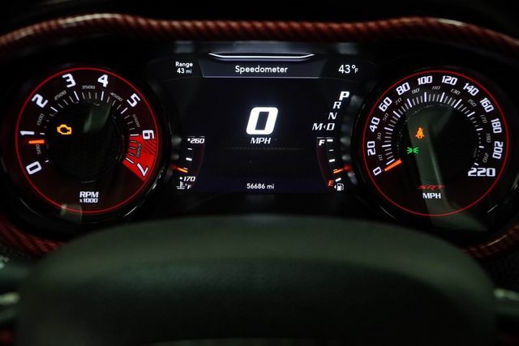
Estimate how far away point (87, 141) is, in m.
0.495
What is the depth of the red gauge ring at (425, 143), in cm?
51.0
